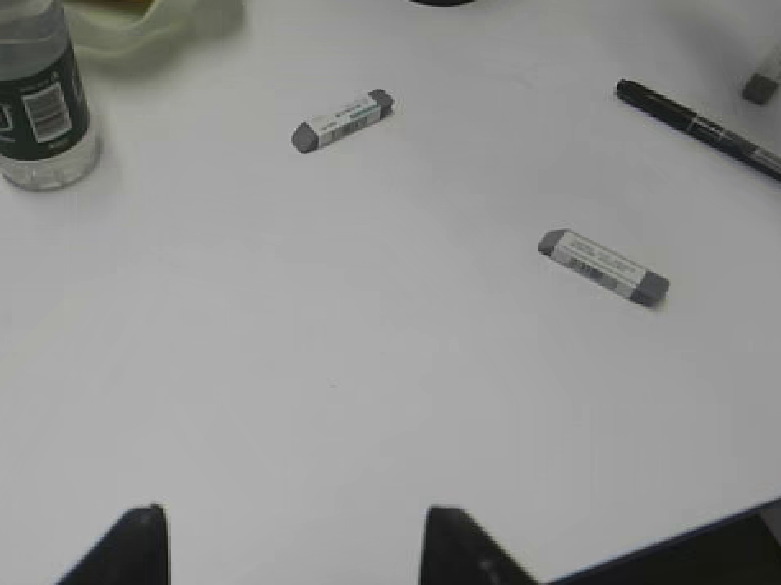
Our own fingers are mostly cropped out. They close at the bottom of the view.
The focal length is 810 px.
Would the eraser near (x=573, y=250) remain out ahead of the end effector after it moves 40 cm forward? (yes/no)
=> no
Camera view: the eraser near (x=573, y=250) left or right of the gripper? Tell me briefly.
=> That's right.
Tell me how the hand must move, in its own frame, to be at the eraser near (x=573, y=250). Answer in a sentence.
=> Move the gripper 14.9 cm right, 3.0 cm down and 30.8 cm forward.
